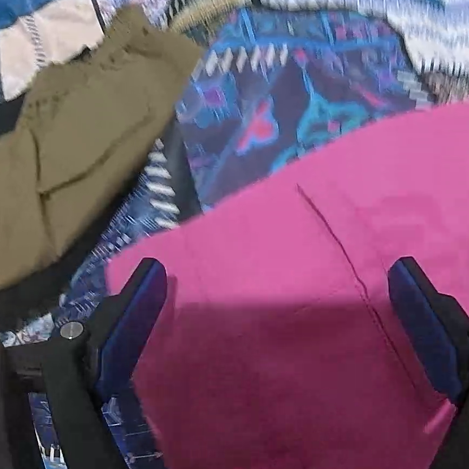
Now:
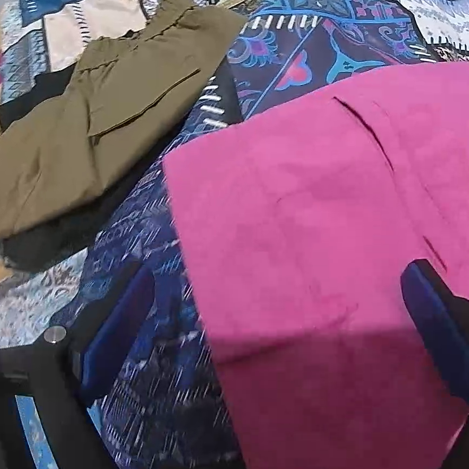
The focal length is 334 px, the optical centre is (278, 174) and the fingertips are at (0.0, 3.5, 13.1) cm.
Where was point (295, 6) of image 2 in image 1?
[260, 34]
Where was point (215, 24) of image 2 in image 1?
[170, 52]
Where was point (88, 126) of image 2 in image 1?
[37, 178]
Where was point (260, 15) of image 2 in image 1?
[216, 51]
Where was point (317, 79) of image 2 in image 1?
[285, 135]
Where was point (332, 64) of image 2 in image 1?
[304, 111]
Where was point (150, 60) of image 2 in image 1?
[100, 96]
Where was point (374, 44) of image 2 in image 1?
[356, 78]
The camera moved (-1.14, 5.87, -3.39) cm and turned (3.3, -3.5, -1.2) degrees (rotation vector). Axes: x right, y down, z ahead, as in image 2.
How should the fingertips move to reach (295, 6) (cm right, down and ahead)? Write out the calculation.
Same point in image 1: (260, 34)
Lens distortion: too large to triangulate
Depth by eye ≈ 25.9 cm
Right of the camera ≈ 1.5 cm
Down from the camera ≈ -14.4 cm
Offset = (right, down, depth) − fingertips = (1.5, -14.4, 25.9) − (0.0, 3.5, 13.1) = (1.5, -17.9, 12.8) cm
Is that point where the fingertips would close? no
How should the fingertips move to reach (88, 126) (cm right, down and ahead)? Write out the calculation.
Same point in image 1: (37, 178)
Lens distortion: too large to triangulate
Depth by eye ≈ 28.4 cm
Right of the camera ≈ -18.5 cm
Down from the camera ≈ -4.6 cm
Offset = (right, down, depth) − fingertips = (-18.5, -4.6, 28.4) − (0.0, 3.5, 13.1) = (-18.5, -8.1, 15.3) cm
Is that point where the fingertips would close? no
